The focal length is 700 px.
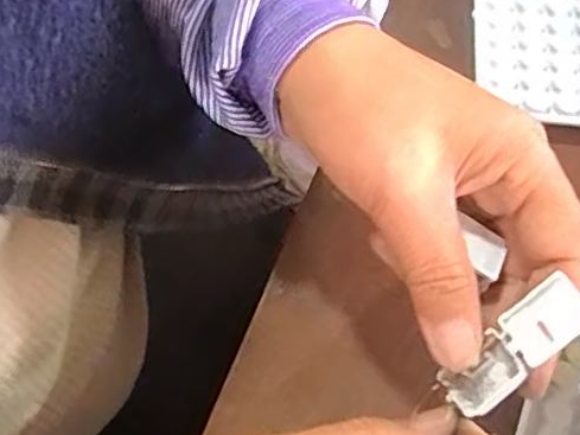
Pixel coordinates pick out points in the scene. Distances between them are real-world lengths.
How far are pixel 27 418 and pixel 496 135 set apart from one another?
259 millimetres

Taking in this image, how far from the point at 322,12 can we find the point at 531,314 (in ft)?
0.407

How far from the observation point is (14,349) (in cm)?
33.1

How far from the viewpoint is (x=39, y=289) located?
12.99 inches

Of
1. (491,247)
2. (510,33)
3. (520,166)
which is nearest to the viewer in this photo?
(520,166)

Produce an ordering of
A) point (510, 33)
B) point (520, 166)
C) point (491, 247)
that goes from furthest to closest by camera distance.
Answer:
point (510, 33)
point (491, 247)
point (520, 166)

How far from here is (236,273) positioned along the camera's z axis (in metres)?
0.478

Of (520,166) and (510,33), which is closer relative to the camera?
(520,166)

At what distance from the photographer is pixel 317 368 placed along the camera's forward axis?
0.309 meters

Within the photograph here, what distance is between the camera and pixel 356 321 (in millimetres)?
314

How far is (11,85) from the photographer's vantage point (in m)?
0.242

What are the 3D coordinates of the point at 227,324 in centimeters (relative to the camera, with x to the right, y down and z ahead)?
(-4.1, 7.0, 47.1)

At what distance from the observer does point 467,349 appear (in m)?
0.233

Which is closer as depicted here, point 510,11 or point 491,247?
point 491,247

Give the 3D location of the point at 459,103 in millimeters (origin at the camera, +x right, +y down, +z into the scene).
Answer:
(56, -38, 225)

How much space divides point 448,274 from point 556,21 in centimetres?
19.8

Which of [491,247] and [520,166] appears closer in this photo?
[520,166]

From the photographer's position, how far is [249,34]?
0.242 m

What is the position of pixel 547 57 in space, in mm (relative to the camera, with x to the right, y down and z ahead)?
(134, -83, 350)

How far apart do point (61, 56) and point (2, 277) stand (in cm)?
11.5

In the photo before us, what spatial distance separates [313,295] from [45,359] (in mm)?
134

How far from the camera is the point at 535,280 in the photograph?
0.764 ft

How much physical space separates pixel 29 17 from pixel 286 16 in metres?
0.086
